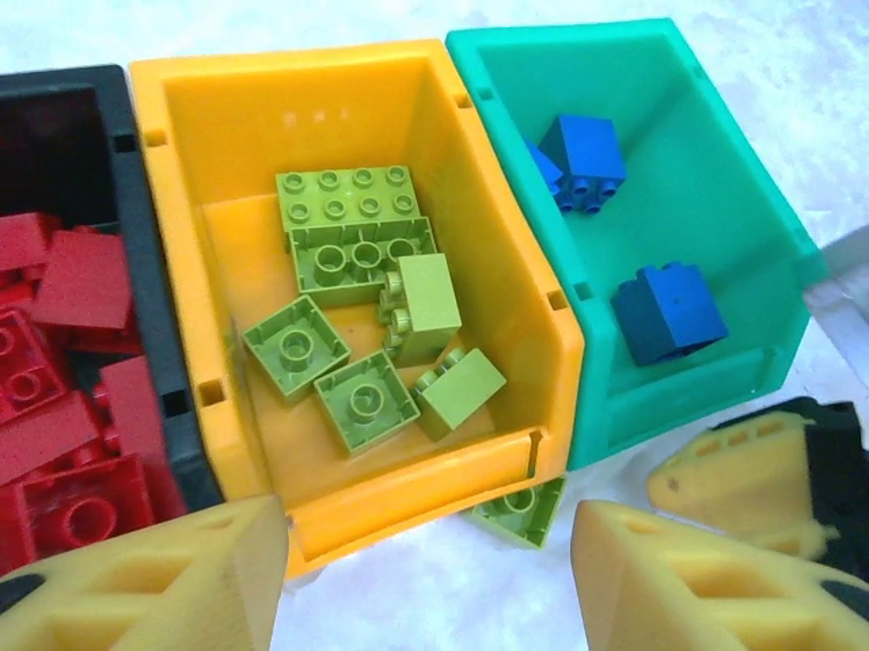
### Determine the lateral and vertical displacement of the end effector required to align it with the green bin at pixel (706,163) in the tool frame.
right 5.0 inches, up 1.3 inches

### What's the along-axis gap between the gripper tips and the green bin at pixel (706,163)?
about 7.3 inches

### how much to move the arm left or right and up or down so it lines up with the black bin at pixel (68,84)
left 4.7 inches, up 2.7 inches

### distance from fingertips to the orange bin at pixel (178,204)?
about 5.1 inches

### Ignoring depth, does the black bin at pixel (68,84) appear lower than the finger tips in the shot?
no

